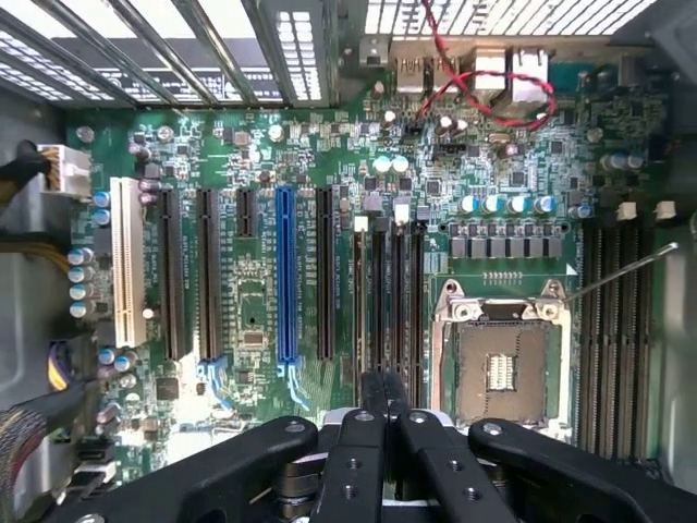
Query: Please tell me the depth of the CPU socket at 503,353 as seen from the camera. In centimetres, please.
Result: 23.4
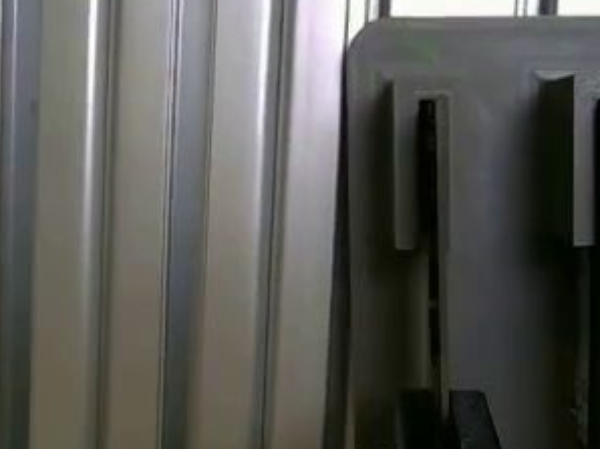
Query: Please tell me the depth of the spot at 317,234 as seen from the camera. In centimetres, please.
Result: 18.9
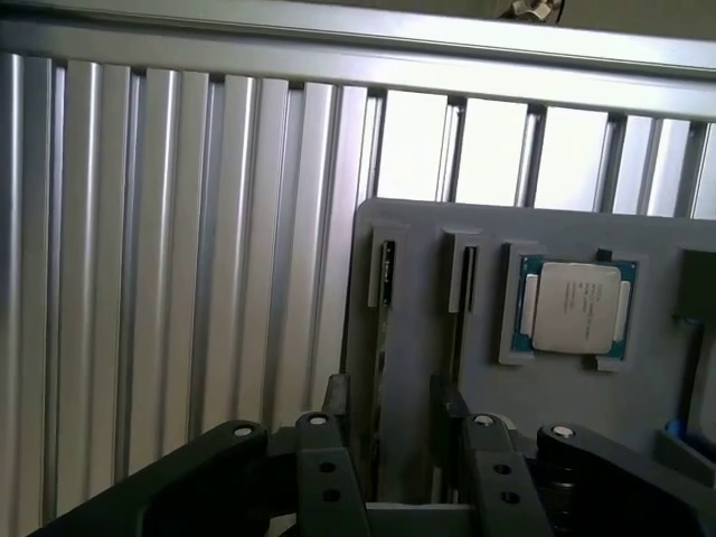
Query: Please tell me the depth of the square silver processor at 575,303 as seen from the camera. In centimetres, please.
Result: 20.3
